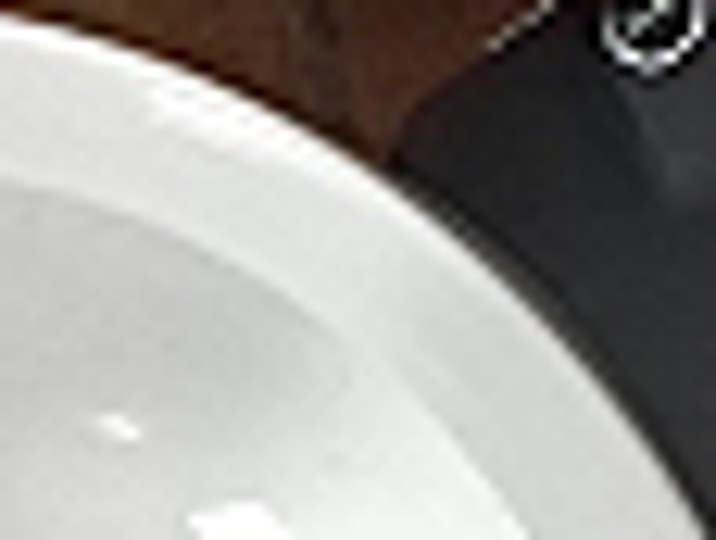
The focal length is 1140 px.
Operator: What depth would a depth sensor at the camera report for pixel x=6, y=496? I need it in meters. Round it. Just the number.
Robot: 0.19
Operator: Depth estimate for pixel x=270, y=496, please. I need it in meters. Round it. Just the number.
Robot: 0.18
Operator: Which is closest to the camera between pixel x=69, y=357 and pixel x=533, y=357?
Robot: pixel x=533, y=357
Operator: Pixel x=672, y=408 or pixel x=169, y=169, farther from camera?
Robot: pixel x=672, y=408
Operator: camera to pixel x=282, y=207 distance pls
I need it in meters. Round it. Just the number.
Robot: 0.15
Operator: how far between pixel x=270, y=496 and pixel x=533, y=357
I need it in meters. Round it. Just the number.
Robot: 0.06
